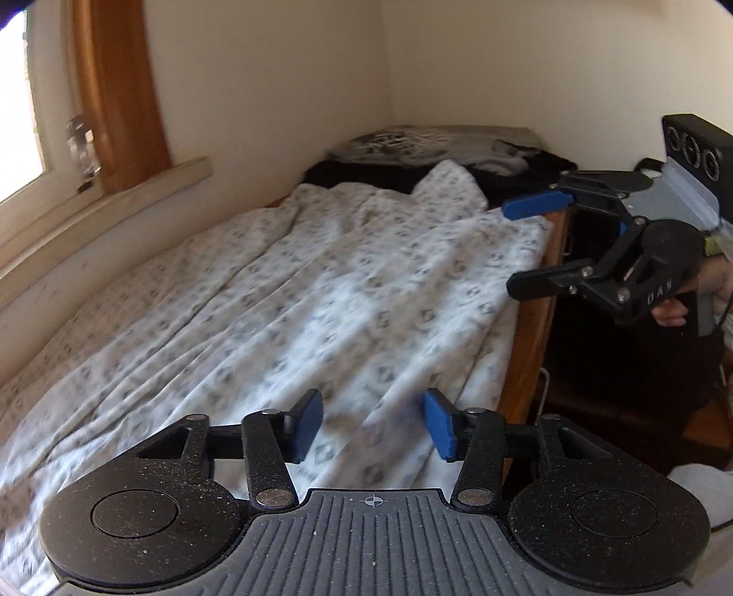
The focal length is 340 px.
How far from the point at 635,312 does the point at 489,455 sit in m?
0.125

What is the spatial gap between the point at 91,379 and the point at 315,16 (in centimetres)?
65.8

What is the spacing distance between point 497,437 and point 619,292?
0.116 metres

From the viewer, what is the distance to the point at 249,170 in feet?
1.506

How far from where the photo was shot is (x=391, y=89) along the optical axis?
28.32 inches

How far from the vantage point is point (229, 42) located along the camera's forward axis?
1.131ft

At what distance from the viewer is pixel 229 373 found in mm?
188

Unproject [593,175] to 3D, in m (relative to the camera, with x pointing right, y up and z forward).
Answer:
(0.180, 0.110, 0.226)

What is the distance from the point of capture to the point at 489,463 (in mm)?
70

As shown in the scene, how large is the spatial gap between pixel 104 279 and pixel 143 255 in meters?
0.060

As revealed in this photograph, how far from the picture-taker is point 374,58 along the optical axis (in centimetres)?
63.0

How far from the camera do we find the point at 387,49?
0.657 m

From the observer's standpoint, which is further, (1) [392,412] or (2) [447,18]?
(2) [447,18]

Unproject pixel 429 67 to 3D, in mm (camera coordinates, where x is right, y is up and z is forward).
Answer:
(125, 559, 645)

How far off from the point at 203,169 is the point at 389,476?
1.316ft

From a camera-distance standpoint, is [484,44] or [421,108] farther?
[421,108]

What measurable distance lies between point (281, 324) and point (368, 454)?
116 millimetres

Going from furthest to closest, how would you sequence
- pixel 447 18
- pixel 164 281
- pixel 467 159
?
pixel 447 18 → pixel 467 159 → pixel 164 281

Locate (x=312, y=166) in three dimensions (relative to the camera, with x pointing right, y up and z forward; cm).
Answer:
(-11.2, 25.3, 56.7)

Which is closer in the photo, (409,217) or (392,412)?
(392,412)

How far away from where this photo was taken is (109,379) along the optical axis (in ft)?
0.659

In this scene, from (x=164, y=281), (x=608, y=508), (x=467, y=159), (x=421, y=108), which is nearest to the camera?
(x=608, y=508)

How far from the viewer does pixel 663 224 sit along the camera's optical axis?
154 millimetres
